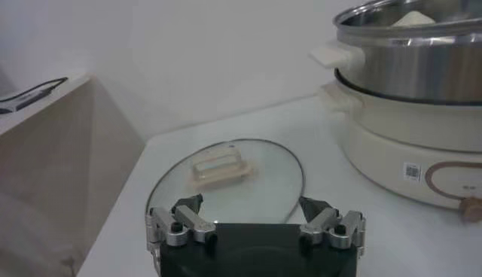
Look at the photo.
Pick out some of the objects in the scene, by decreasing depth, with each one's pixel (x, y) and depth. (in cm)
1. glass pot lid: [247, 180]; 44.0 cm
2. gray power strip: [19, 103]; 41.0 cm
3. cream electric cooker: [408, 85]; 24.9 cm
4. stainless steel steamer pot: [440, 62]; 22.1 cm

